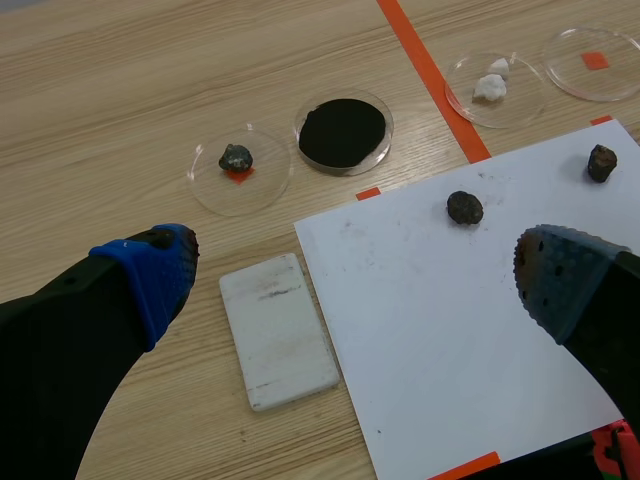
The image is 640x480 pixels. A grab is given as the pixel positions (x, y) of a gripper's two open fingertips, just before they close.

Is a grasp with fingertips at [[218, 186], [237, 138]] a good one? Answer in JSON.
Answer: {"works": true}

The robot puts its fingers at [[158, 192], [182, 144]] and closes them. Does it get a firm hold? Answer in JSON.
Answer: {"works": false, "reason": "misses"}

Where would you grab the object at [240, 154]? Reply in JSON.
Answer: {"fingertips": [[235, 189], [239, 138]]}

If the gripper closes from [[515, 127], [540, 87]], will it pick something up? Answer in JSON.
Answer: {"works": false, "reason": "misses"}

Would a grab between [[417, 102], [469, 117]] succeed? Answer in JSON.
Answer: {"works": false, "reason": "misses"}

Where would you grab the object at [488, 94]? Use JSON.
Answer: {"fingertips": [[463, 85], [516, 99]]}

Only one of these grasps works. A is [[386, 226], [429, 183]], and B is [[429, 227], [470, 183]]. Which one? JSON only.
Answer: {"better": "B", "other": "misses"}

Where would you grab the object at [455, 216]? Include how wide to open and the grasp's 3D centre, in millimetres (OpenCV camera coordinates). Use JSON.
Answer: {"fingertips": [[440, 220], [485, 202]], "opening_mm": 41, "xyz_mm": [111, -29, 313]}

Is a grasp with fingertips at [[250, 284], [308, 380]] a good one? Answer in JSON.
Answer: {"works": false, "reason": "too_narrow"}

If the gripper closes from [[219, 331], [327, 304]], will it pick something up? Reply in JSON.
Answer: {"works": true}

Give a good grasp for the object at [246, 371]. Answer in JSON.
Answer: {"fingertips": [[222, 349], [332, 309]]}

